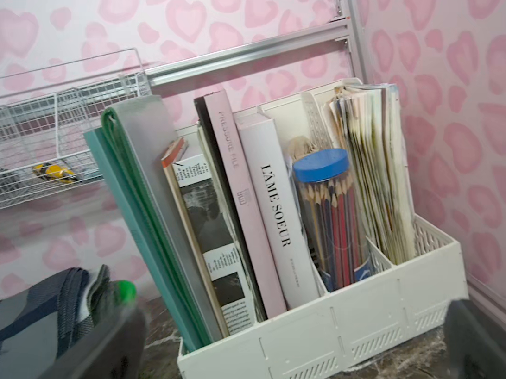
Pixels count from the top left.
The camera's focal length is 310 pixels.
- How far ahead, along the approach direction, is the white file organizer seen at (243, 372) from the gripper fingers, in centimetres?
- 12.8 centimeters
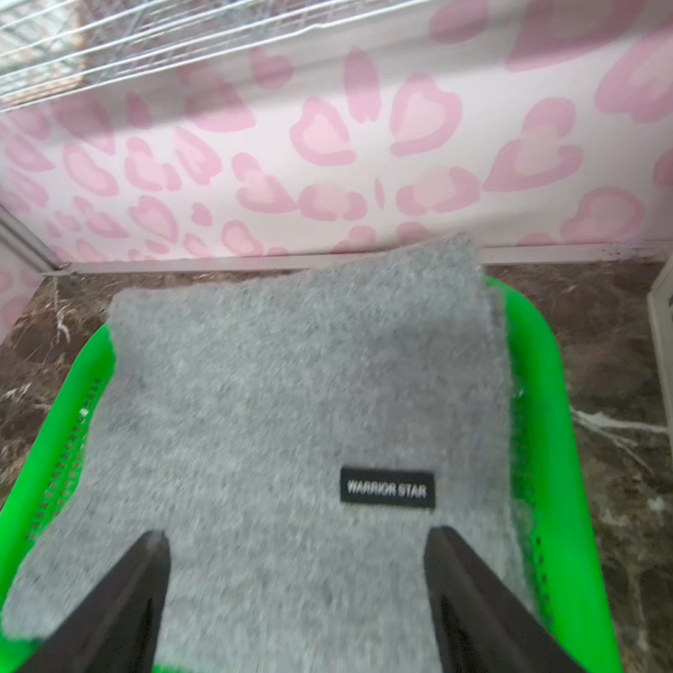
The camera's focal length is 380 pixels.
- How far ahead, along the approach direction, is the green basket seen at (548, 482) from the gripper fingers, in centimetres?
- 7.0 centimeters
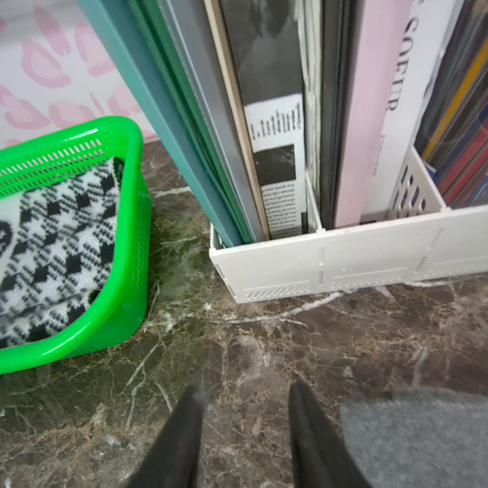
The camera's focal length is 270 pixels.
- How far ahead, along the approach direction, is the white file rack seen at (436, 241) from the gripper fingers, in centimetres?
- 11.8 centimeters
